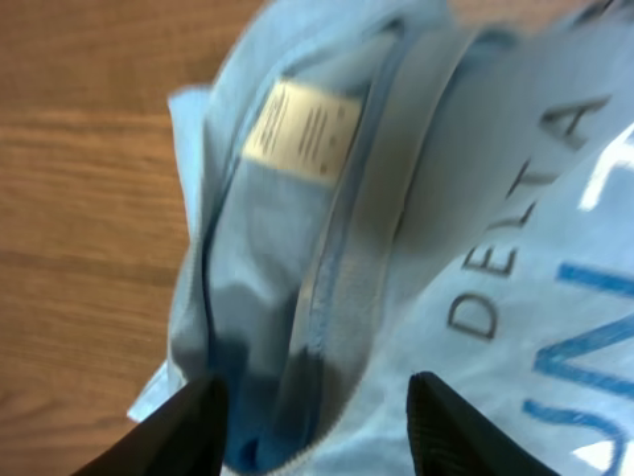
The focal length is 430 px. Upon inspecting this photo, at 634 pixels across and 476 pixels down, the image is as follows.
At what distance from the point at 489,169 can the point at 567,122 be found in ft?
0.097

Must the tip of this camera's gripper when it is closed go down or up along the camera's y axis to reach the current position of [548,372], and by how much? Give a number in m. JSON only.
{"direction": "down", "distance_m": 0.019}

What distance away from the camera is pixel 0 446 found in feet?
0.893

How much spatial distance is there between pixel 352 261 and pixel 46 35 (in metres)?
0.171

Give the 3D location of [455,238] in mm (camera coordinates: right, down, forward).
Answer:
(54, 0, 169)

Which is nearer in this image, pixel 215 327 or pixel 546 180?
pixel 546 180

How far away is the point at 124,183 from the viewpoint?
20.2cm

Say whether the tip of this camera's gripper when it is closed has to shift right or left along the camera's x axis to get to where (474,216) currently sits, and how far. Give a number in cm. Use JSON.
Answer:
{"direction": "right", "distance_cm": 6.1}

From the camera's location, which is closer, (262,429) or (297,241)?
(297,241)

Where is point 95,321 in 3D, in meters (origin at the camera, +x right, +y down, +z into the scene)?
(-0.119, 0.045, 0.228)

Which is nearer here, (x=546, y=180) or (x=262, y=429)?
(x=546, y=180)

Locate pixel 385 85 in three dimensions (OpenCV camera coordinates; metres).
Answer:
(0.026, -0.058, 0.162)

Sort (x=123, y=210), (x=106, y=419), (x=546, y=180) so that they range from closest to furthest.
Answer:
1. (x=546, y=180)
2. (x=123, y=210)
3. (x=106, y=419)

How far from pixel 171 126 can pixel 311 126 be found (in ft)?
0.213

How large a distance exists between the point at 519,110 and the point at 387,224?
63 mm

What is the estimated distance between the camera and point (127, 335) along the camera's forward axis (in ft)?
0.740

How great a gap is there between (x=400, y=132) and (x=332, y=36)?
0.046 m

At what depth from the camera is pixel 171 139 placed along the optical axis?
19.1 centimetres

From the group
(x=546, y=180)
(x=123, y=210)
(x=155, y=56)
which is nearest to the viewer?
(x=546, y=180)

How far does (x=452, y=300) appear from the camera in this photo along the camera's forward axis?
17.3cm

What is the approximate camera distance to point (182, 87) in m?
0.183

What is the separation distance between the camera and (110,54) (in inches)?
7.35

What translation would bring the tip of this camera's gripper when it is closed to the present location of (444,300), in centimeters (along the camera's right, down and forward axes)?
(5.2, -0.9, 7.9)

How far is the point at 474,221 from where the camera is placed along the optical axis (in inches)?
6.50

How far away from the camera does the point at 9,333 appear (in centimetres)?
24.5

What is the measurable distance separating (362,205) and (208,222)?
0.228 ft

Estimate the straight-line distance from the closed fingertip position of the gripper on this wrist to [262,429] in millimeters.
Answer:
128
